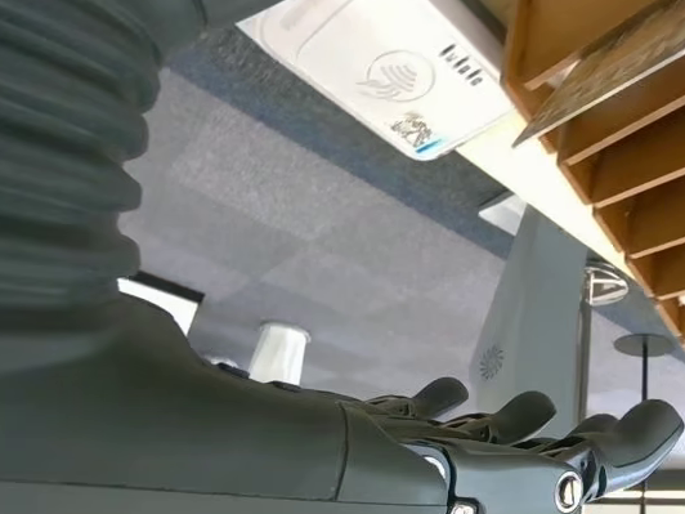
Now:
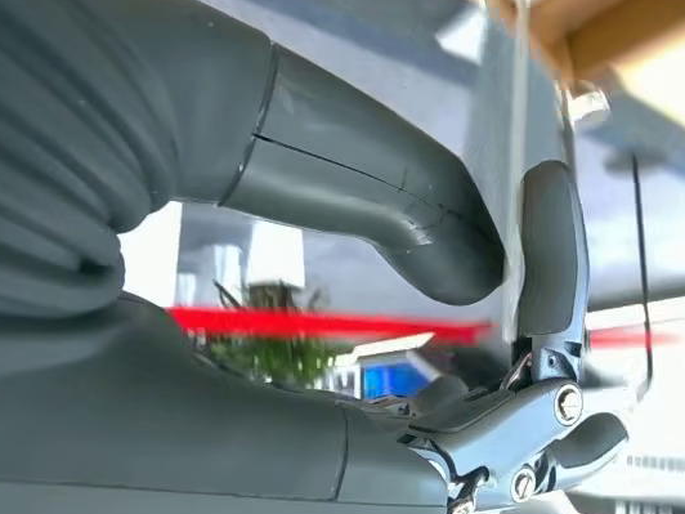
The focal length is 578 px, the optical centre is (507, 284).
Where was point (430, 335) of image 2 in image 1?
hidden
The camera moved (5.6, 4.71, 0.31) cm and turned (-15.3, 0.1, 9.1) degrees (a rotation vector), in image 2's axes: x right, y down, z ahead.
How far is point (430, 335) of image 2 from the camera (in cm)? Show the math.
In image 1: hidden, so can't triangulate
Depth by eye ≈ 179.0 cm
